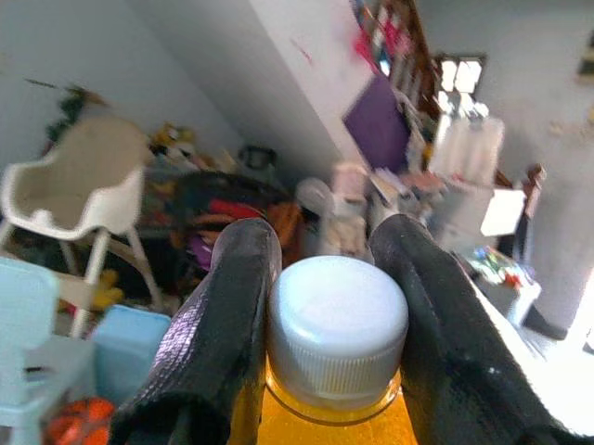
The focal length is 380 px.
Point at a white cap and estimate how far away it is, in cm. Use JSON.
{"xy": [337, 311], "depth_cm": 6.9}
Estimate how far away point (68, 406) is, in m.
0.968
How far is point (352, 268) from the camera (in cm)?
8.0
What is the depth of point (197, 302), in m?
0.061
